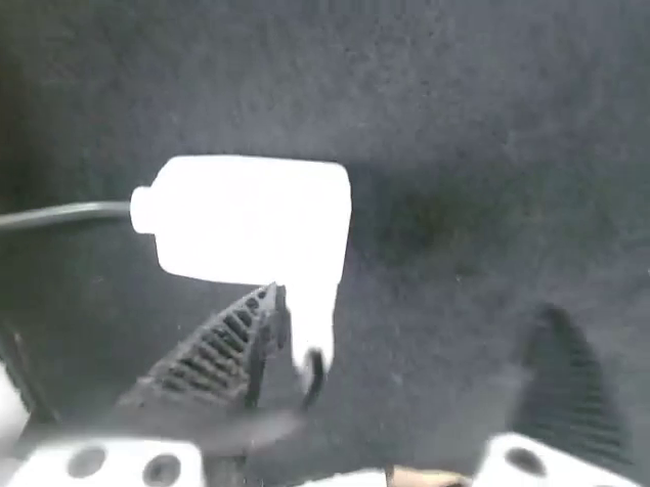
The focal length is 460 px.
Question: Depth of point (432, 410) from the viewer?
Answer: Approximately 19.2 cm.

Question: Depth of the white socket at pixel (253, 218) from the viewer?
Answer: Approximately 11.6 cm.

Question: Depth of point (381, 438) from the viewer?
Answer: Approximately 20.3 cm.

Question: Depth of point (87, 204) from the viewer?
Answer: Approximately 13.4 cm.

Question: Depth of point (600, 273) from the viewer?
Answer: Approximately 14.9 cm.

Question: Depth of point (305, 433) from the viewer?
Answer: Approximately 20.1 cm.

